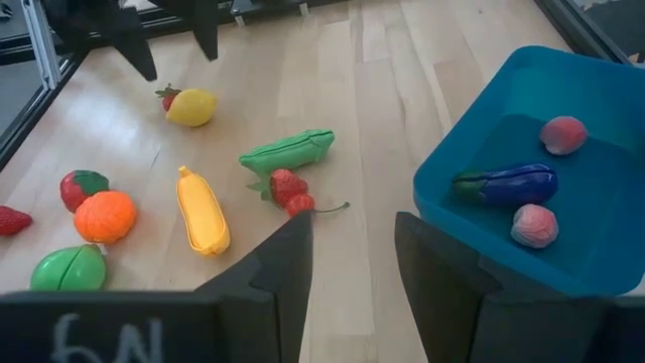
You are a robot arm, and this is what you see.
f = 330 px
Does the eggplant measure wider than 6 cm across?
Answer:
Nope.
